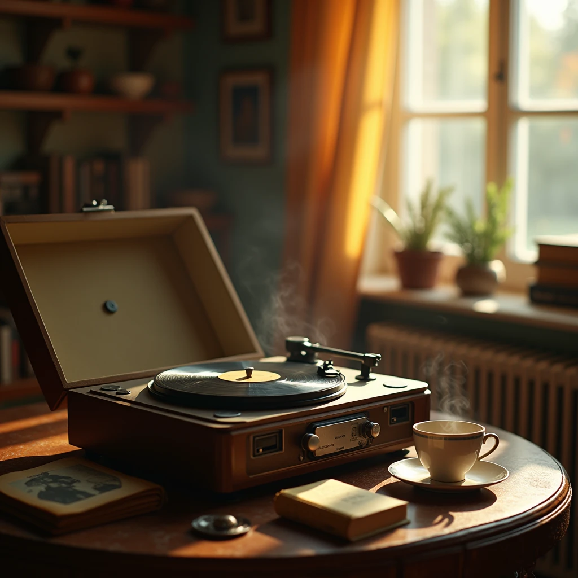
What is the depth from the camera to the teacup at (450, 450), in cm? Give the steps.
Edge pixels: (414, 444), (498, 444)
True size across the line of sight ≈ 12.1 cm
Apparent size = 498 − 414 = 84 px
Focal length ≈ 830 px
Distance from the camera = focal length × true size / apparent size = 830 × 12.1 / 84 = 119.6 cm
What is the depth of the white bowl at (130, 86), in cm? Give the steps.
Edge pixels: (110, 84), (154, 84)
True size across the line of sight ≈ 15.8 cm
Apparent size = 154 − 110 = 44 px
Distance from the camera = focal length × true size / apparent size = 830 × 15.8 / 44 = 298.0 cm
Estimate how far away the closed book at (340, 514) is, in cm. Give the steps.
Edge pixels: (280, 490), (398, 526)
True size across the line of sight ≈ 15.7 cm
Apparent size = √((398 − 280)² + (526 − 490)²) = 123 px
Distance from the camera = focal length × true size / apparent size = 830 × 15.7 / 123 = 105.9 cm
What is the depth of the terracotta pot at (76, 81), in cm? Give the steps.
Edge pixels: (58, 82), (94, 82)
True size across the line of sight ≈ 12.4 cm
Apparent size = 94 − 58 = 36 px
Distance from the camera = focal length × true size / apparent size = 830 × 12.4 / 36 = 285.9 cm
